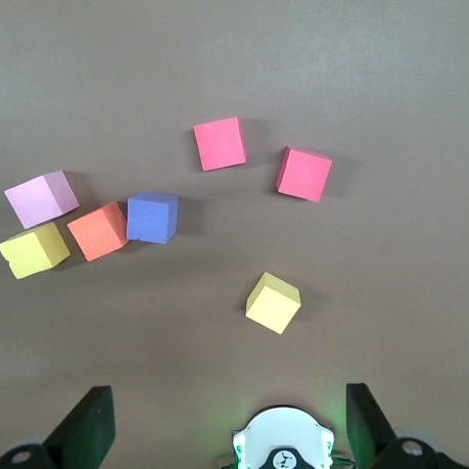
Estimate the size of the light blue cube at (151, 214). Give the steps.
Physical size ≈ 7.2 cm
Opposite edges: (149, 242), (154, 193)
Apparent size = sqrt((154 - 149)^2 + (242 - 193)^2) = 49 px
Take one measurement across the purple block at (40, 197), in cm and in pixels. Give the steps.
Physical size ≈ 5.8 cm
Opposite edges: (33, 179), (50, 219)
Apparent size = sqrt((50 - 33)^2 + (219 - 179)^2) = 43 px
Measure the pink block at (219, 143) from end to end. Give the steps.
Physical size ≈ 6.0 cm
Opposite edges: (215, 121), (225, 167)
Apparent size = sqrt((225 - 215)^2 + (167 - 121)^2) = 47 px
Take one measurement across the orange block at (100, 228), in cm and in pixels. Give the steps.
Physical size ≈ 6.2 cm
Opposite edges: (92, 212), (111, 252)
Apparent size = sqrt((111 - 92)^2 + (252 - 212)^2) = 44 px
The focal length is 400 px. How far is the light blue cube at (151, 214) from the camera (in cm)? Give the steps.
Distance = focal length * physical size / apparent size = 400 * 7.2 / 49 = 58.8 cm
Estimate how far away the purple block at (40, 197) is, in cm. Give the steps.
Distance = focal length * physical size / apparent size = 400 * 5.8 / 43 = 54.0 cm
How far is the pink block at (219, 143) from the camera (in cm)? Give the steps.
Distance = focal length * physical size / apparent size = 400 * 6.0 / 47 = 51.1 cm
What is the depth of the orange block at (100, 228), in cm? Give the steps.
Distance = focal length * physical size / apparent size = 400 * 6.2 / 44 = 56.4 cm
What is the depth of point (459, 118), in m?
0.562
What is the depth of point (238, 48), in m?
0.540
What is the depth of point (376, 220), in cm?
61.2
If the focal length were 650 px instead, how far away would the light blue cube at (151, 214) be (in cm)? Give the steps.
Distance = focal length * physical size / apparent size = 650 * 7.2 / 49 = 95.5 cm
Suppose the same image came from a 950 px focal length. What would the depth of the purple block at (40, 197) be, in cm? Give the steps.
Distance = focal length * physical size / apparent size = 950 * 5.8 / 43 = 128.1 cm
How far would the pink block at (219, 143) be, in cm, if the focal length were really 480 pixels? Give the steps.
Distance = focal length * physical size / apparent size = 480 * 6.0 / 47 = 61.3 cm
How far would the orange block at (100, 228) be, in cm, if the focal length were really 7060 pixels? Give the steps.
Distance = focal length * physical size / apparent size = 7060 * 6.2 / 44 = 994.8 cm
